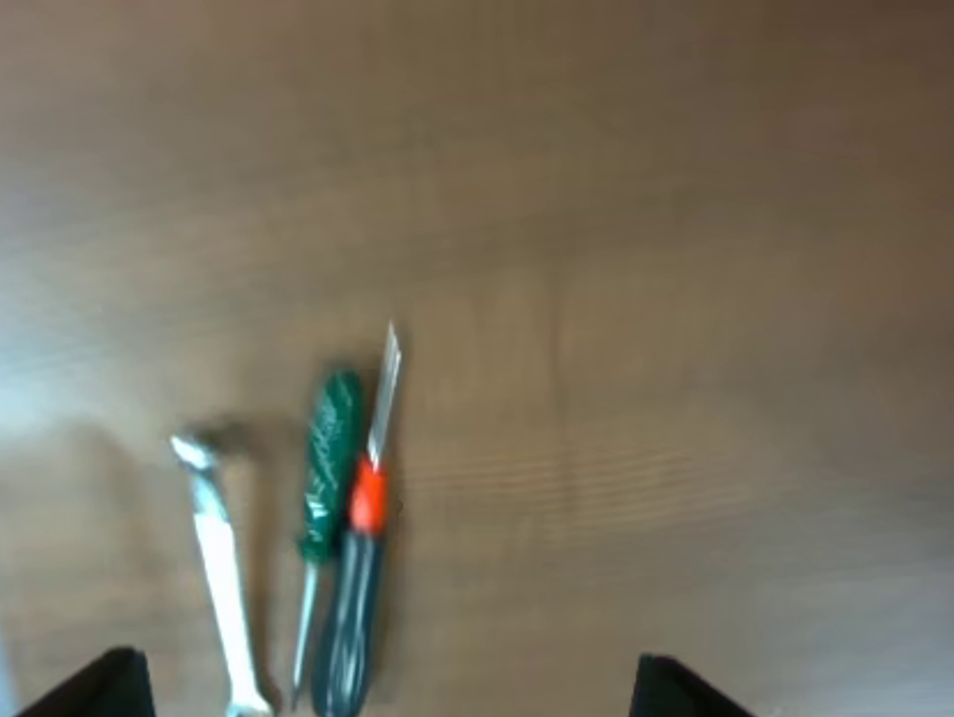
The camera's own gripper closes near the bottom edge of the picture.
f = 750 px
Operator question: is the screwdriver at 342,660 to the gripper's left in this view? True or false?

true

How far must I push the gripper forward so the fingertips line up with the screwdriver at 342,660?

about 0.150 metres

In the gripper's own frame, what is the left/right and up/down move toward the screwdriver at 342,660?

left 0.019 metres / down 0.135 metres

